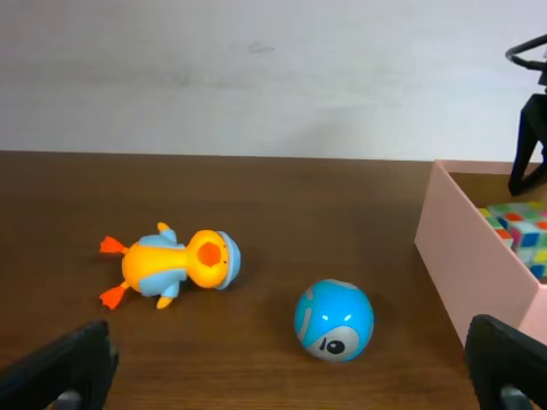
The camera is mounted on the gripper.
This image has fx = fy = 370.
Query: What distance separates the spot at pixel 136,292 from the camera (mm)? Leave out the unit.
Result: 350
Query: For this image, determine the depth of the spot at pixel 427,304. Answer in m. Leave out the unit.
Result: 0.331
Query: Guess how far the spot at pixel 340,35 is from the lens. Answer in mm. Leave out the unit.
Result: 527
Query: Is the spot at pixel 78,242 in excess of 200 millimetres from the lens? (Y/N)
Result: Y
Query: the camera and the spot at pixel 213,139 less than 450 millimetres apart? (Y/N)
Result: N
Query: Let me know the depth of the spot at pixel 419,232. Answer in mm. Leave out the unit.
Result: 402
